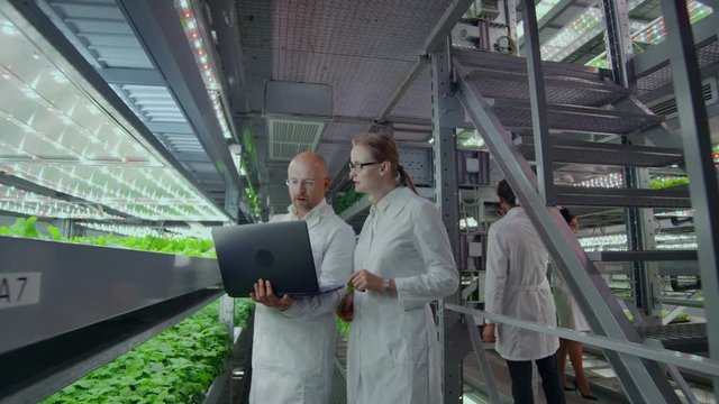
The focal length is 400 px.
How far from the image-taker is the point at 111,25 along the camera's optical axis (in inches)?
61.2

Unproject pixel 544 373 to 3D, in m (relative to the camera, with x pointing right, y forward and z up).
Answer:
(1.20, 2.63, -1.11)

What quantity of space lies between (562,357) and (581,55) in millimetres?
3653

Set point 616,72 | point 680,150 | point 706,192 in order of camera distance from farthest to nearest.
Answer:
point 616,72, point 680,150, point 706,192

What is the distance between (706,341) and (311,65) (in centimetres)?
293

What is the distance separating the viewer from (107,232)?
2.48 m

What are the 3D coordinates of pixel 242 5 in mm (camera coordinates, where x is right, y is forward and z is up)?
(-730, 2516, 1225)

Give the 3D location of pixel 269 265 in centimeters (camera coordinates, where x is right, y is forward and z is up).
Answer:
(-31, 139, -22)

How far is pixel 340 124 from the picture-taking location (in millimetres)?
4629

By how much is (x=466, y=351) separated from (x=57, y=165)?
7.18 feet

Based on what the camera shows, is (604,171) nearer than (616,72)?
No

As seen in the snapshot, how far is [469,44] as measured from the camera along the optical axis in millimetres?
3123

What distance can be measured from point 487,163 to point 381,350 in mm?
2620

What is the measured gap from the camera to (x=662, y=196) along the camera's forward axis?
1.91m

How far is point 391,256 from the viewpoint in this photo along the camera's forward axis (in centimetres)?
164

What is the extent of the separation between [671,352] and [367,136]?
1.22 metres

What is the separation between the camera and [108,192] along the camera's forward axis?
1786 millimetres

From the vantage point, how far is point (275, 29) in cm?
277

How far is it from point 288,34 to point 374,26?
0.61 m

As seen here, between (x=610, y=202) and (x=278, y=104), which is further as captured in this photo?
(x=278, y=104)

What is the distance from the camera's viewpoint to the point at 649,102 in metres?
2.96

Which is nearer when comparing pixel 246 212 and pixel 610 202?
pixel 610 202

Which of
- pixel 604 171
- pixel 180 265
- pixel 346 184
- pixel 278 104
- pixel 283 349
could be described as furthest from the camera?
pixel 346 184
